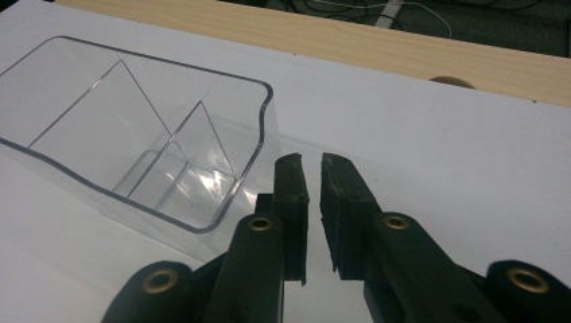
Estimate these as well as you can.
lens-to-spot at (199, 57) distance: 29.7 centimeters
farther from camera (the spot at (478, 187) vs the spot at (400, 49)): the spot at (400, 49)
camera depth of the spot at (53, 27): 35.3 centimeters
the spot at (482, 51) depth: 29.9 centimeters
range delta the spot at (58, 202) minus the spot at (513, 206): 2.9 centimeters
